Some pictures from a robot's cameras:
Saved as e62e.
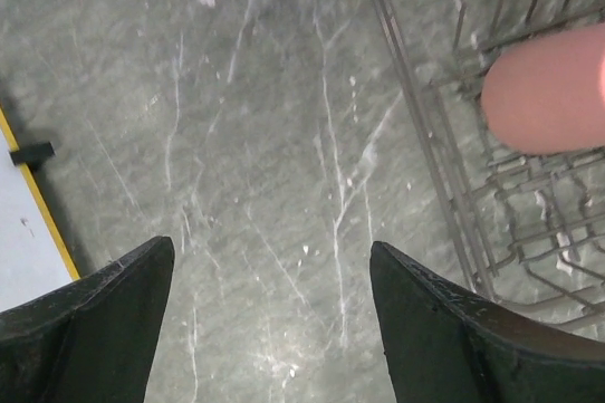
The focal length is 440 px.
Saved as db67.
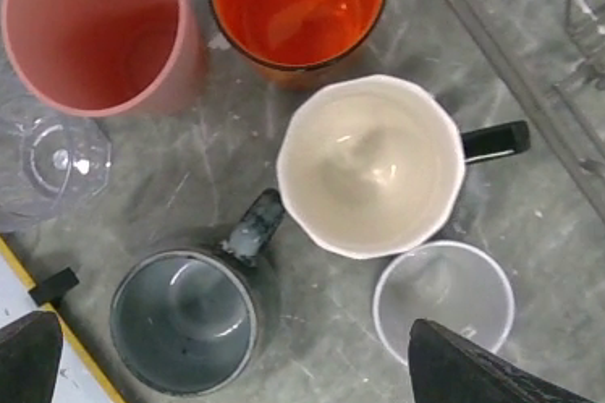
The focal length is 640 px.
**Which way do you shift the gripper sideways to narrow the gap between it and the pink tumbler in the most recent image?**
left

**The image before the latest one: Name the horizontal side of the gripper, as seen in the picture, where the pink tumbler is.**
right

